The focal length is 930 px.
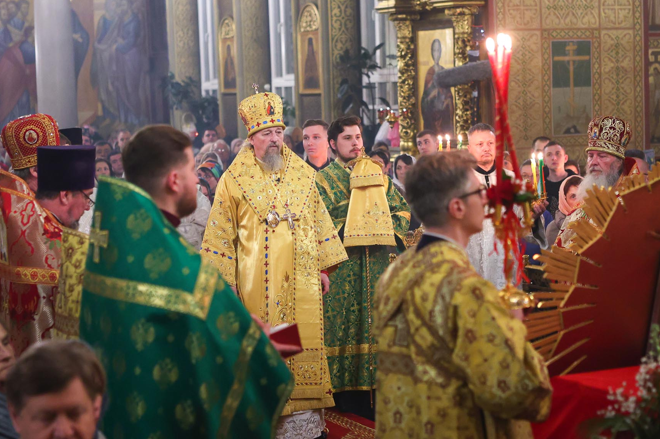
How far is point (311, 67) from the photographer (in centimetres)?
1692

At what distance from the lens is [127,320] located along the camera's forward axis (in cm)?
276

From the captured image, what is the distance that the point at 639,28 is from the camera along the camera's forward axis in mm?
10247

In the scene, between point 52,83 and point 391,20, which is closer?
point 391,20

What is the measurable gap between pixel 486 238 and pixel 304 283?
1.09m

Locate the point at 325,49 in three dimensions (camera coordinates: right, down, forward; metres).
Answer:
(-0.08, -2.72, 14.82)

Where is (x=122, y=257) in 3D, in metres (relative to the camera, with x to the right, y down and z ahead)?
(-0.62, 0.11, 2.78)

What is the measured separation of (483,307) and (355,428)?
3114mm

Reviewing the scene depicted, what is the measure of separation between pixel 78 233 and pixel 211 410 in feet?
3.58

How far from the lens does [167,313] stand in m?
2.71

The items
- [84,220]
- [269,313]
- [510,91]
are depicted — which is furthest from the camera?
[510,91]

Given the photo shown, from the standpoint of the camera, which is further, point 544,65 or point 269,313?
point 544,65

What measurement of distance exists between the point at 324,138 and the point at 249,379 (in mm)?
3608

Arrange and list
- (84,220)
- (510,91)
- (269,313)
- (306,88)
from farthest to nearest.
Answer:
(306,88) → (510,91) → (84,220) → (269,313)

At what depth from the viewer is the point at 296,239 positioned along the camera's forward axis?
5073mm

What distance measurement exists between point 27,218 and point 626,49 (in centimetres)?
794

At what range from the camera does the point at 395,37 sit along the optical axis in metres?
15.2

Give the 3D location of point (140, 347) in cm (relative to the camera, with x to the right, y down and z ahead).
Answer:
(-56, 38, 274)

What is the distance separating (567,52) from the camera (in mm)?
10022

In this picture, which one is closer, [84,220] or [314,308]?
[314,308]

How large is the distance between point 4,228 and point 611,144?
132 inches

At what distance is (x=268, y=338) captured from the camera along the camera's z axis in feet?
9.09

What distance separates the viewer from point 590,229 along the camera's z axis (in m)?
3.00
